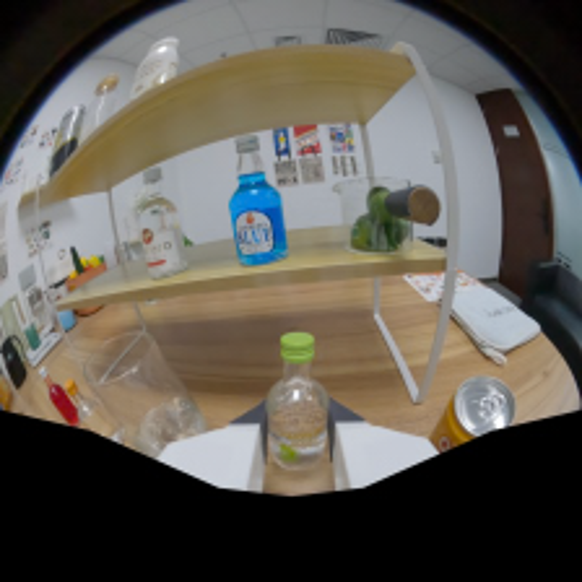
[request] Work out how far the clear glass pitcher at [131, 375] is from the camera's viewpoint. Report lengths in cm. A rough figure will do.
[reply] 9cm
